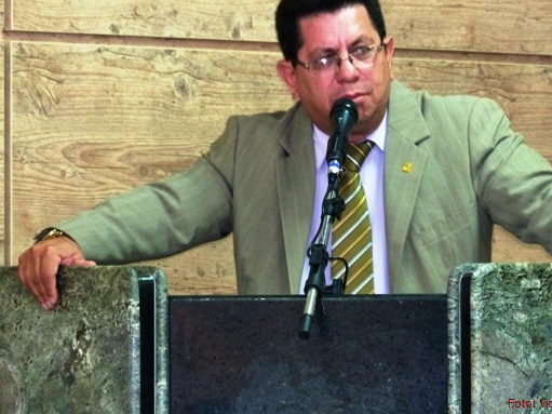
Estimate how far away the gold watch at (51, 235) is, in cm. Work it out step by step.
Opposite edges: (34, 241), (67, 234)
True span: about 5.5 cm
Span in pixels = sqrt((67 - 34)^2 + (241 - 234)^2) = 34 px
Focal length: about 7200 px
Distance = focal length * true span / span in pixels = 7200 * 5.5 / 34 = 1164.7 cm
